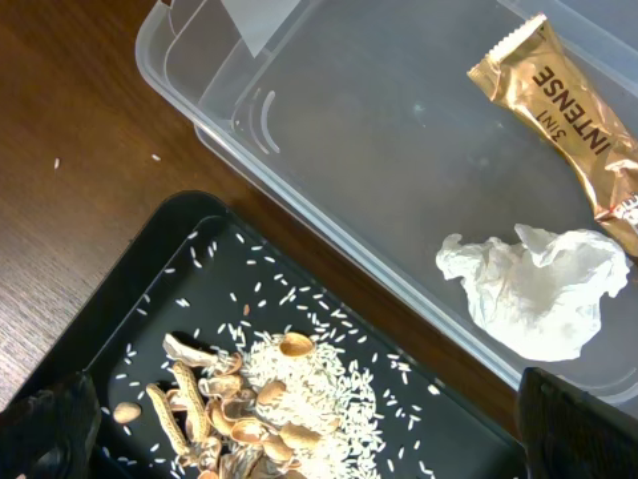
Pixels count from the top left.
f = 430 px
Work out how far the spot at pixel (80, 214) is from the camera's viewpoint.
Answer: 11.2 in
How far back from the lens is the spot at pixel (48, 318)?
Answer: 11.0 in
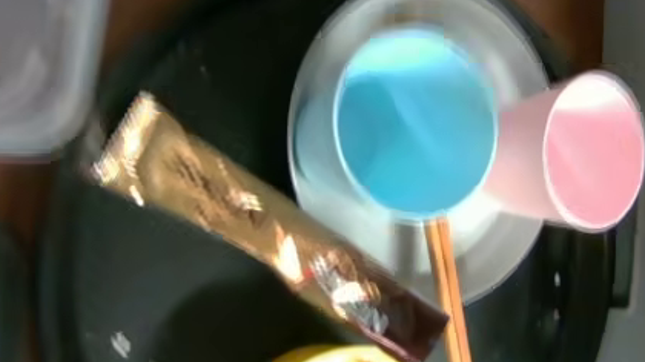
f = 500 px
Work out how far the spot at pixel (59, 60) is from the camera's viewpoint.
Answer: 9.1 in
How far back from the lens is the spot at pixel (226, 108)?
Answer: 10.3 in
